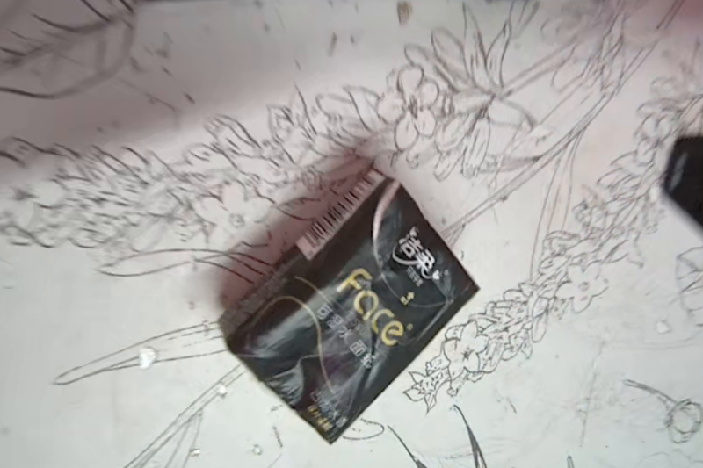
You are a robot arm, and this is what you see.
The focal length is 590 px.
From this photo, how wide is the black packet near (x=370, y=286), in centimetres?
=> Best guess: 6.1 cm.
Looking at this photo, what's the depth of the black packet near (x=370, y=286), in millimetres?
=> 164 mm, roughly.
